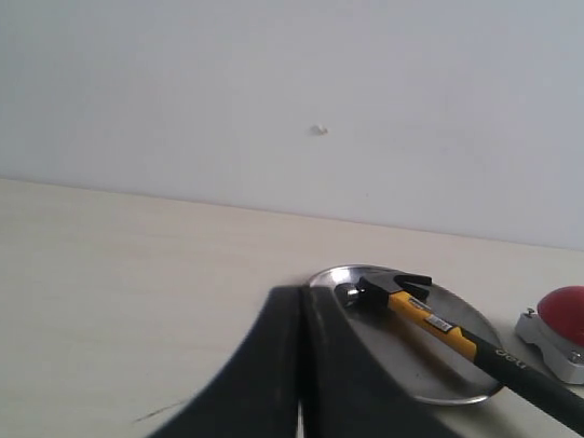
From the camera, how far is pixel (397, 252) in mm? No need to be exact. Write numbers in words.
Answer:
Six hundred eighty-seven millimetres
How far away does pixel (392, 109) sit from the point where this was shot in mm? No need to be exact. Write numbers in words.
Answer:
Six hundred seventy-nine millimetres
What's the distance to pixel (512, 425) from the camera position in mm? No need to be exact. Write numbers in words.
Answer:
Four hundred thirty-eight millimetres
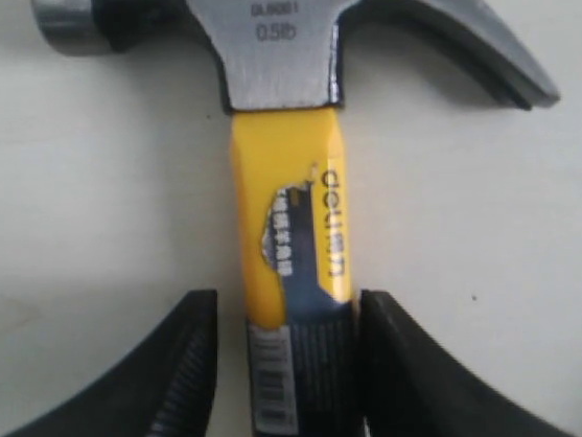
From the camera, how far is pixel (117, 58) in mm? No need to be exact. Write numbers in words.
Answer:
One hundred twenty-five millimetres
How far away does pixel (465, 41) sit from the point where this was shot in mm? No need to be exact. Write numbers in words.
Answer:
One hundred five millimetres
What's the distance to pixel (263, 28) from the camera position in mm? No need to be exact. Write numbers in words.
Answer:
One hundred millimetres
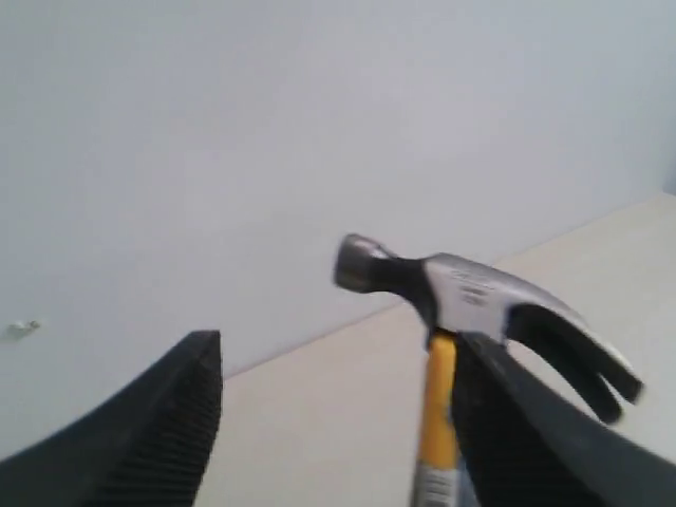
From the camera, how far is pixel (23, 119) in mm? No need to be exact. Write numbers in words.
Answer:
Three hundred nineteen millimetres
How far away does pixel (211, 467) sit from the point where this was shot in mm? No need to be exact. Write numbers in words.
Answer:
Four hundred eleven millimetres
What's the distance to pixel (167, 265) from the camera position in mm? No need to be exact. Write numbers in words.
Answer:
Four hundred seventeen millimetres
